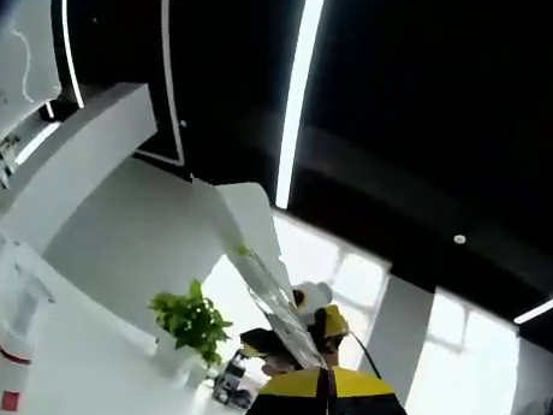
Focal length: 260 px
<question>Depth to the spot at pixel (191, 266), please. Measure in meters. Reply in plain English.</question>
<answer>The distance from the camera to the spot at pixel (191, 266) comes out to 2.5 m.</answer>
<question>Give an estimate of the distance between the spot at pixel (191, 266) and the spot at pixel (357, 264). Measure in meters. Reply in plain English.</question>
<answer>The spot at pixel (191, 266) and the spot at pixel (357, 264) sit about 1.8 m from each other.</answer>
<question>What depth would a depth sensor at the camera report for the spot at pixel (367, 191) (meters)? Reply in plain English.</question>
<answer>The spot at pixel (367, 191) lies at roughly 2.4 m from the camera.</answer>
<question>Tell me the distance from the viewpoint to the spot at pixel (357, 264). Measure in meters. Reply in plain English.</question>
<answer>The camera sees the spot at pixel (357, 264) at a depth of 2.7 m.</answer>
